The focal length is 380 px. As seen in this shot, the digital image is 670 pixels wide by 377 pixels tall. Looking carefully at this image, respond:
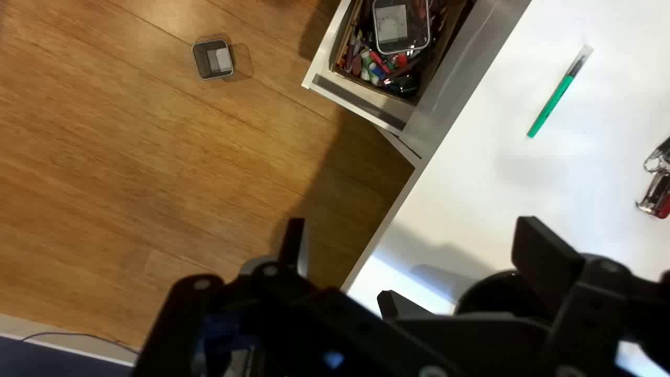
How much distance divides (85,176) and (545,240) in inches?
56.80

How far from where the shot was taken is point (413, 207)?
577 millimetres

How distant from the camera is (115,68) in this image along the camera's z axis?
1157mm

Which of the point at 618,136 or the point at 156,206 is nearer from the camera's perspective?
the point at 618,136

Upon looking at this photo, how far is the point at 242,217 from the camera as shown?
1.353 meters

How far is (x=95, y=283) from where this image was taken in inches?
54.99

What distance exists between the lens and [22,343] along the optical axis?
134.9 centimetres

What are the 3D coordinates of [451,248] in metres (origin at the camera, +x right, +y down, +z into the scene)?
(0.180, 0.091, 0.605)

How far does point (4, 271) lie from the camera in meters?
1.352

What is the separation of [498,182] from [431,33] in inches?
15.81

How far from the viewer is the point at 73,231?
1.322 meters

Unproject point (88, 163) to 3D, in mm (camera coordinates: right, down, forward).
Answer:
(-808, -89, 1249)

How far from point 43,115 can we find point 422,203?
1.229m

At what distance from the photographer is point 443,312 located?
0.646 meters

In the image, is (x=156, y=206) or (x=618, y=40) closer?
(x=618, y=40)

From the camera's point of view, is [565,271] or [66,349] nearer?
[565,271]

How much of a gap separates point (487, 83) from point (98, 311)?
5.075 feet
